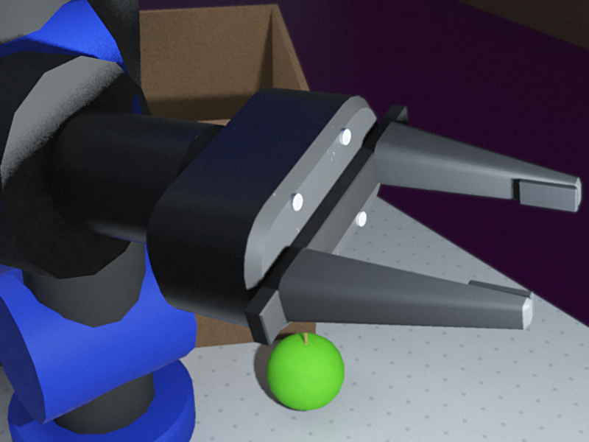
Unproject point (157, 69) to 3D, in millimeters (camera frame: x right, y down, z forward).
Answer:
(-142, -156, 897)

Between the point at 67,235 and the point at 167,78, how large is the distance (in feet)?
1.985

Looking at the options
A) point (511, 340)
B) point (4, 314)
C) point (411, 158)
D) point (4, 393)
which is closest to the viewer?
point (411, 158)

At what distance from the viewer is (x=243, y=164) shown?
26.6 cm

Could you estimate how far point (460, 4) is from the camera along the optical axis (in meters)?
4.340

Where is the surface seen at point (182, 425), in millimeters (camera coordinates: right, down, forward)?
(-84, 154, 658)

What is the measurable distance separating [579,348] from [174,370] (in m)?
0.357

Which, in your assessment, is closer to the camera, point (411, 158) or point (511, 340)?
point (411, 158)

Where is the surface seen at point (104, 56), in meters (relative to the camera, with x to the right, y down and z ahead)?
(-0.074, -0.064, 0.339)

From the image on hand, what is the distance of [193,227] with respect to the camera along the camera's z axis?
0.827 feet

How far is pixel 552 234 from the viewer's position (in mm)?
2623

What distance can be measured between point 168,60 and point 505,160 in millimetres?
670

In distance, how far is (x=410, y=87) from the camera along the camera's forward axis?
11.533 ft

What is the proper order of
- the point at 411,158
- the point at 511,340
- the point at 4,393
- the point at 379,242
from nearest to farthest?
the point at 411,158 < the point at 4,393 < the point at 511,340 < the point at 379,242

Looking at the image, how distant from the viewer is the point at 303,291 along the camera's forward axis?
241 millimetres

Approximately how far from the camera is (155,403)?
26.38 inches

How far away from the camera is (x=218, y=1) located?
172.47 inches

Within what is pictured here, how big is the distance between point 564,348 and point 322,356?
235mm

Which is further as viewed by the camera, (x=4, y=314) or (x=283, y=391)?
(x=283, y=391)

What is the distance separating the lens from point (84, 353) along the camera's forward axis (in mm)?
580

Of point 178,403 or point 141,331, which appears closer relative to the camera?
point 141,331

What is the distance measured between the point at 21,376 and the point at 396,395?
0.302 metres

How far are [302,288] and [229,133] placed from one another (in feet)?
0.217
